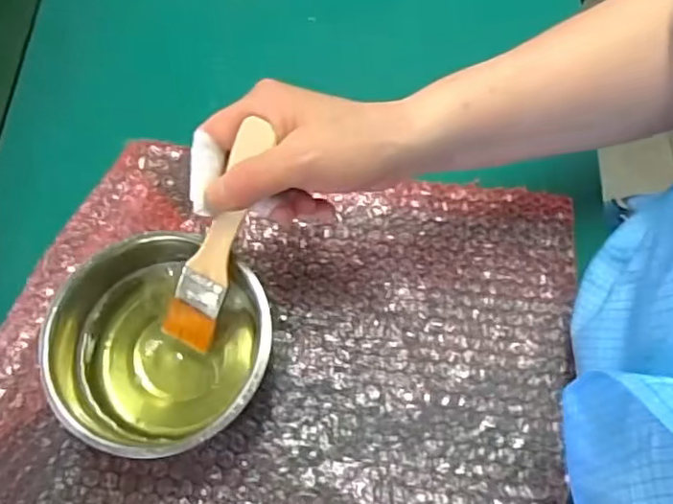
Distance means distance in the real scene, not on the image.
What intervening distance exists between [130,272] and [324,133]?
0.515 ft

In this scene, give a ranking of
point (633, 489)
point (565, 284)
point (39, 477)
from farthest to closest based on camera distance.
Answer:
1. point (565, 284)
2. point (39, 477)
3. point (633, 489)

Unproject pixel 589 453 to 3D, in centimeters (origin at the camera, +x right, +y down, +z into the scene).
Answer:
(11.0, 8.8, 25.5)

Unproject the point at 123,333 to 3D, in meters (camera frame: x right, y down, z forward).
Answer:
(-0.135, 0.052, 0.371)

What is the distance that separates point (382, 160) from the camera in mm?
297

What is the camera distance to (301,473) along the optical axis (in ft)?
1.18

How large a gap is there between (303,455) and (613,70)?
0.28m

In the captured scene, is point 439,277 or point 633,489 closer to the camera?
point 633,489

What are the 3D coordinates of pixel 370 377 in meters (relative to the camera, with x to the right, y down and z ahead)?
(0.022, 0.082, 0.383)

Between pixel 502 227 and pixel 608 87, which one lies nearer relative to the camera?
pixel 608 87

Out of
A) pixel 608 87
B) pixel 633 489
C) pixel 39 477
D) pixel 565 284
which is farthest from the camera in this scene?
pixel 565 284

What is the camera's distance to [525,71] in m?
0.31

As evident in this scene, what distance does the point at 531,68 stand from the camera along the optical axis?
31.0cm

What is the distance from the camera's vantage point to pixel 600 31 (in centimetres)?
31.8

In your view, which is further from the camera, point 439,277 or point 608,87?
point 439,277

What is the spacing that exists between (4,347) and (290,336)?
17.4 centimetres

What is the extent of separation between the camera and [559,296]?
0.40m

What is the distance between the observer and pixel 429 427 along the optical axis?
0.37 metres

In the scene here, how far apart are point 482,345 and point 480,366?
0.01 metres

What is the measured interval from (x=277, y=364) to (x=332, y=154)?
0.523 feet

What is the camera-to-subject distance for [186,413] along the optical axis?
1.188ft

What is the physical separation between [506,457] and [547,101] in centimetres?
21.5

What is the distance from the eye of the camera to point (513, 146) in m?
0.33
